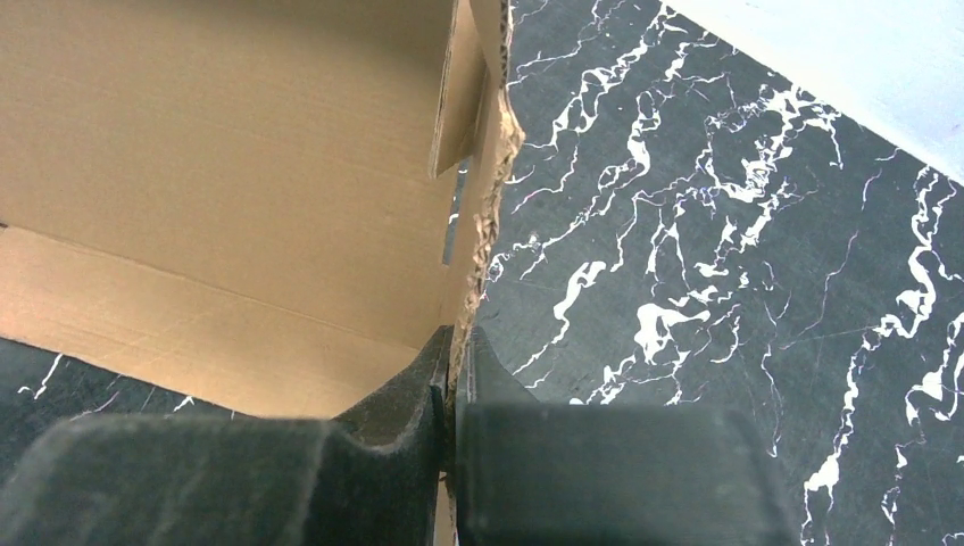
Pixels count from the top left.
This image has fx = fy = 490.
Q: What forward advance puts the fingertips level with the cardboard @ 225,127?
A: Roughly 95 mm ahead of the tips.
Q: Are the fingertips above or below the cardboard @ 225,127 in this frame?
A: In the frame, the fingertips are below the cardboard @ 225,127.
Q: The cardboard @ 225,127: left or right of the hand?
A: Hmm, left.
